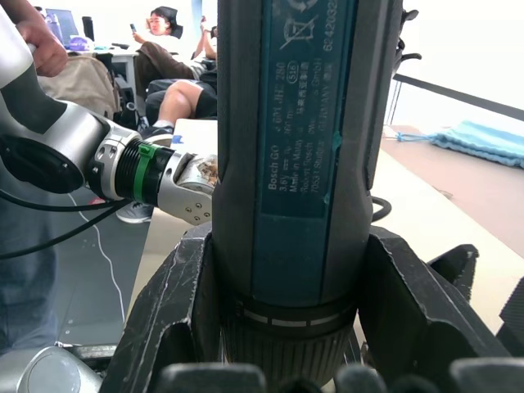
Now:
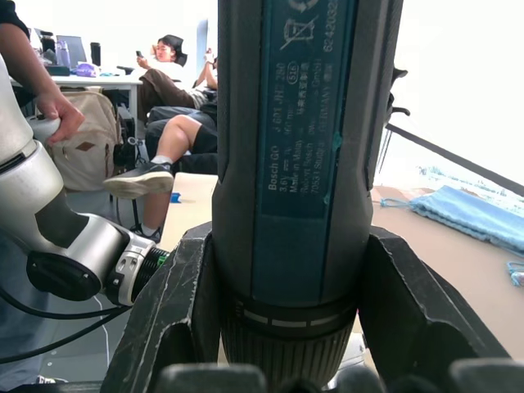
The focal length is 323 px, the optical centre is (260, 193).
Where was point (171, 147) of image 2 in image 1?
[172, 112]
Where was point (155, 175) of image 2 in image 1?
[157, 138]
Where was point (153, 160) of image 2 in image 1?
[155, 125]
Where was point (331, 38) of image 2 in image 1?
on the gripper
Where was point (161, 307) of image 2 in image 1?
on the gripper
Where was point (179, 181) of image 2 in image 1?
[181, 125]
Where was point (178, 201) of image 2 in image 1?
[181, 140]
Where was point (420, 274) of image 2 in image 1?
on the gripper
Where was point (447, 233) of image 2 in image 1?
[472, 162]
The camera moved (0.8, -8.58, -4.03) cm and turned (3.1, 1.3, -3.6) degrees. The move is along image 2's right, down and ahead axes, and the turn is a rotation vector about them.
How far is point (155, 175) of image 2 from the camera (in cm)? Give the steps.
Match in image 1: (157, 138)
Lens distortion: small
Corrected for the turn = (157, 138) rotated by (-3.1, -1.3, 3.6) degrees = (153, 149)
Shift in y = 149 - 175 = -26 px
Pixels from centre = 149 - 193 = -44 px
Depth = (focal length * move down - pixels from centre * move ahead) / shift = (323 * (-8.58) - (-44) * (-4.03)) / (-26) = (-2771.34 - 177.32) / (-26) = -2948.66 / (-26) = 113.4 cm
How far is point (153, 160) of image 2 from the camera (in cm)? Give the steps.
Match in image 1: (155, 125)
Lens distortion: small
Corrected for the turn = (155, 125) rotated by (-3.1, -1.3, 3.6) degrees = (152, 136)
Shift in y = 136 - 160 = -24 px
Pixels from centre = 136 - 193 = -57 px
Depth = (focal length * move down - pixels from centre * move ahead) / shift = (323 * (-8.58) - (-57) * (-4.03)) / (-24) = (-2771.34 - 229.71) / (-24) = -3001.05 / (-24) = 125.0 cm
